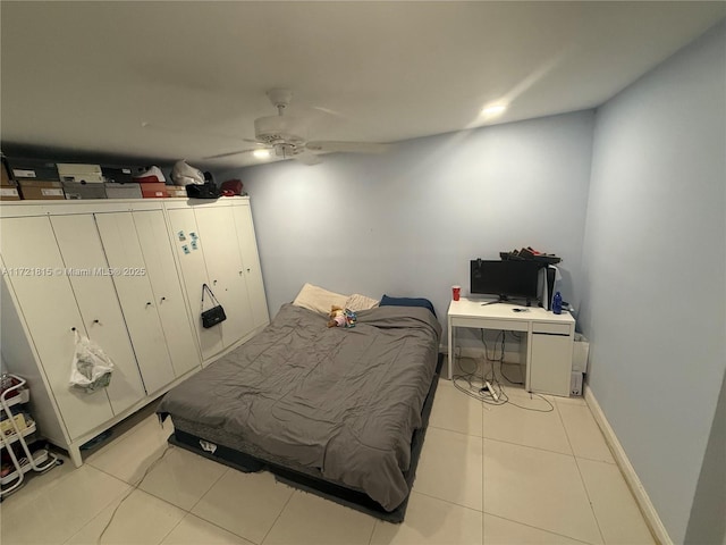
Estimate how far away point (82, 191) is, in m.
2.256
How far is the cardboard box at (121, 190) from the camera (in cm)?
249.6
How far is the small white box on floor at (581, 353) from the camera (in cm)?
241.0
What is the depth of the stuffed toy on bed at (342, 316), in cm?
313.9
